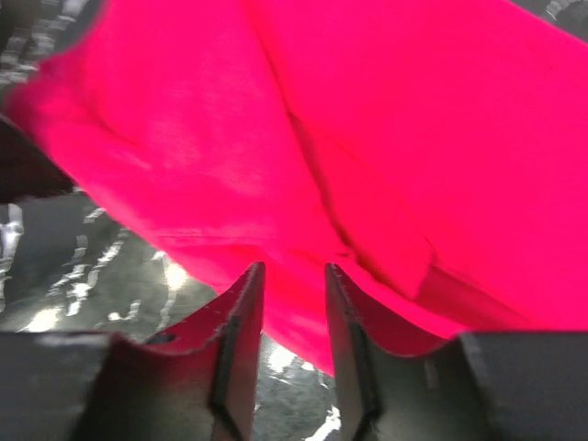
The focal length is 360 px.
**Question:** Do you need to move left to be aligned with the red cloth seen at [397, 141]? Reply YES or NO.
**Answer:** NO

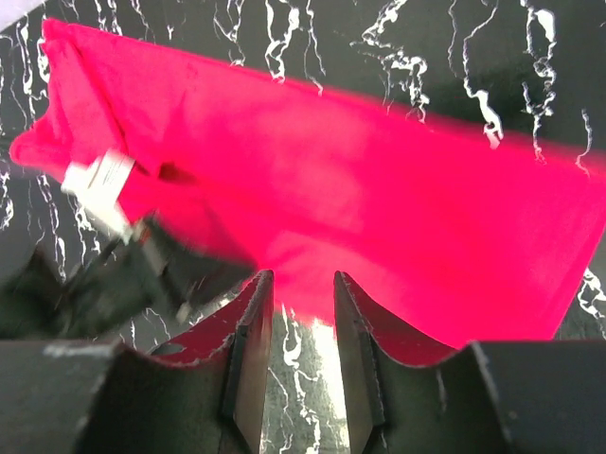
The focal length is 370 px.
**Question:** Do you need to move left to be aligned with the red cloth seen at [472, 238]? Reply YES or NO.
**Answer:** NO

